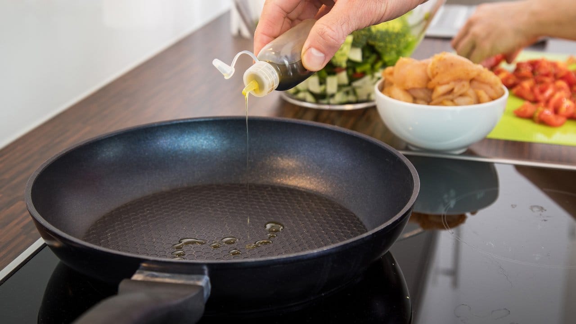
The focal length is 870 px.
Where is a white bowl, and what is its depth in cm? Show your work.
Position in the image: (439, 121)
Edge pixels: (382, 119), (495, 125)
Apparent size = √((495 - 382)² + (125 - 119)²) = 113 px
Physical size ≈ 10.9 cm
Distance = focal length × physical size / apparent size = 870 × 10.9 / 113 = 83.9 cm
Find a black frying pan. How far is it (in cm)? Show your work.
Position in the image: (212, 204)
Edge pixels: (37, 227), (414, 198)
Apparent size = √((414 - 37)² + (227 - 198)²) = 378 px
Physical size ≈ 30.8 cm
Distance = focal length × physical size / apparent size = 870 × 30.8 / 378 = 70.9 cm
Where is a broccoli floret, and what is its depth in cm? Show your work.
Position in the image: (392, 39)
Edge pixels: (380, 57), (406, 18)
Apparent size = √((406 - 380)² + (57 - 18)²) = 47 px
Physical size ≈ 5.0 cm
Distance = focal length × physical size / apparent size = 870 × 5.0 / 47 = 92.6 cm
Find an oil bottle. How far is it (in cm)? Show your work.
Position in the image: (274, 63)
Edge pixels: (226, 78), (314, 21)
Apparent size = √((314 - 226)² + (78 - 21)²) = 105 px
Physical size ≈ 8.4 cm
Distance = focal length × physical size / apparent size = 870 × 8.4 / 105 = 69.6 cm
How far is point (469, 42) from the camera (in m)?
1.013
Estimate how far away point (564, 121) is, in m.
0.933
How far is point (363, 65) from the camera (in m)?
0.942
